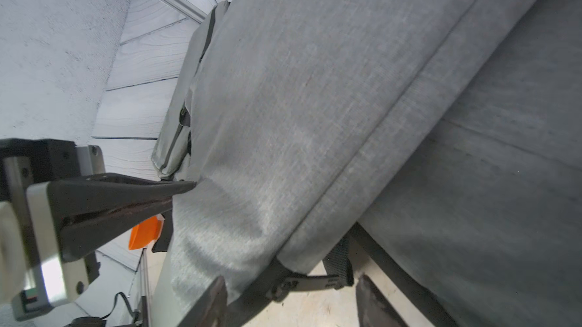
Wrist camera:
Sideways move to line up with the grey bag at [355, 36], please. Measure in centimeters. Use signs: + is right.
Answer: 2.7
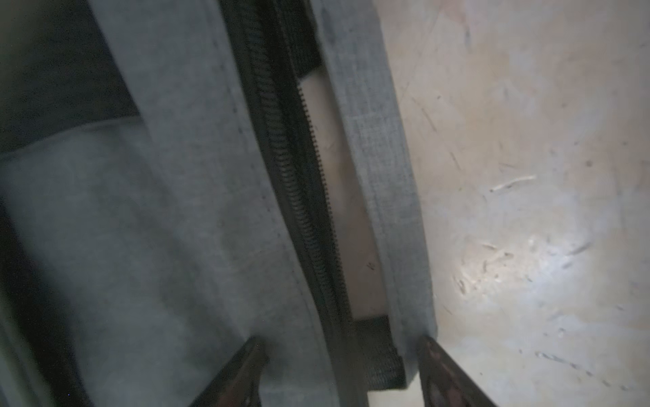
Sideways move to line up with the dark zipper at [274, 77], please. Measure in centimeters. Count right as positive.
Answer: -1.7
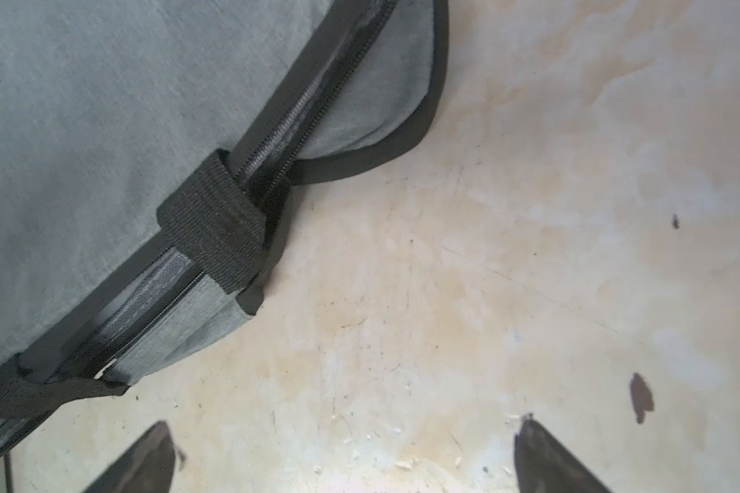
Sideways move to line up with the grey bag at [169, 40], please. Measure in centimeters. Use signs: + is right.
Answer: -7.6
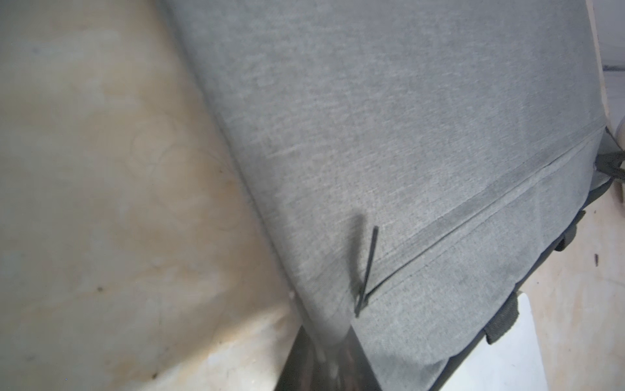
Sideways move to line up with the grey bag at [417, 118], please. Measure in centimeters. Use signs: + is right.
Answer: 5.1
